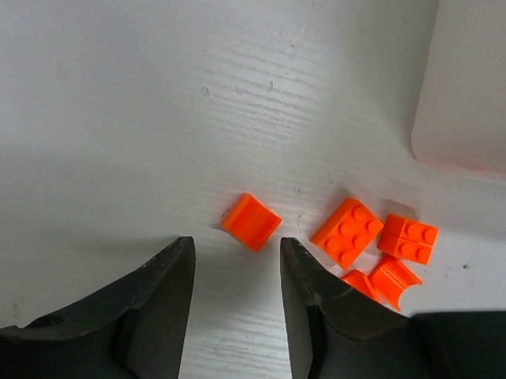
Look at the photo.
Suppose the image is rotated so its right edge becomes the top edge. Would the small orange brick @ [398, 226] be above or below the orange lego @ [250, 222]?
above
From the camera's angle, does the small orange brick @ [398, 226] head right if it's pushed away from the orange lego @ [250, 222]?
yes
